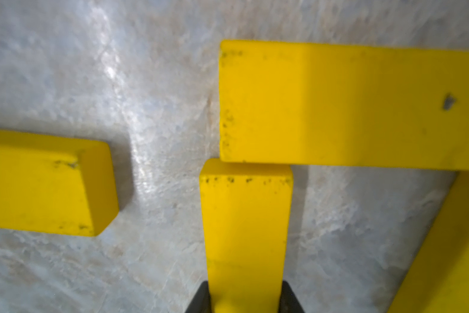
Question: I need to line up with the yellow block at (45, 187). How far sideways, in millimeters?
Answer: Approximately 64 millimeters left.

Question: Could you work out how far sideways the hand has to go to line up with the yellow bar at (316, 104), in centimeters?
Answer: Approximately 2 centimeters right.

